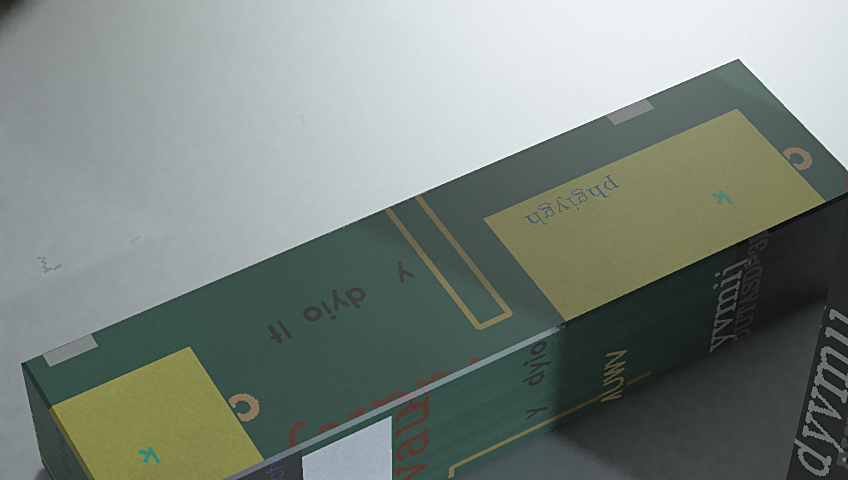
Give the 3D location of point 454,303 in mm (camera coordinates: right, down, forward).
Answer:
(6, 13, 442)

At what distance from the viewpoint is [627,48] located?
0.542 metres

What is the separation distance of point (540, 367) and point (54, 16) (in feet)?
0.579

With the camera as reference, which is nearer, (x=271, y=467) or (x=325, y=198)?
(x=271, y=467)

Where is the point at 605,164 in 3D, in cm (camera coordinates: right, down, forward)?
(3.9, -1.6, 46.8)

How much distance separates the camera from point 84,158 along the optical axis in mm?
516

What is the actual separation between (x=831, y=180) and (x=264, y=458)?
0.138 meters

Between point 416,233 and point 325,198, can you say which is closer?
point 416,233

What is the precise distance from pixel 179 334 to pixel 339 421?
1.53 inches

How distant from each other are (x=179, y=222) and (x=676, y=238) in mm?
119

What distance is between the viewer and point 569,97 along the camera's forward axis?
53.0 centimetres

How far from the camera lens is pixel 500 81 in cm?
53.4

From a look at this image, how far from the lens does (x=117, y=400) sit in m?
0.425

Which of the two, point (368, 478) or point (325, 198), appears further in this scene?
point (325, 198)

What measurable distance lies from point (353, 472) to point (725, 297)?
0.090 meters

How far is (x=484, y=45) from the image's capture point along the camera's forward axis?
0.542 m

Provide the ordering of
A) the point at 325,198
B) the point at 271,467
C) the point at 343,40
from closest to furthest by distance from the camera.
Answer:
the point at 271,467, the point at 325,198, the point at 343,40

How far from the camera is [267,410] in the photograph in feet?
1.389

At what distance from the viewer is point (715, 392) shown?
0.471 meters

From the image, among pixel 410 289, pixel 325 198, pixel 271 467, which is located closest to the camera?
pixel 271 467

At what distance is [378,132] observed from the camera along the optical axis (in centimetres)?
52.2

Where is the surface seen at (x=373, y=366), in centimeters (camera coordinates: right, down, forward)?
(-1.0, 2.5, 43.1)
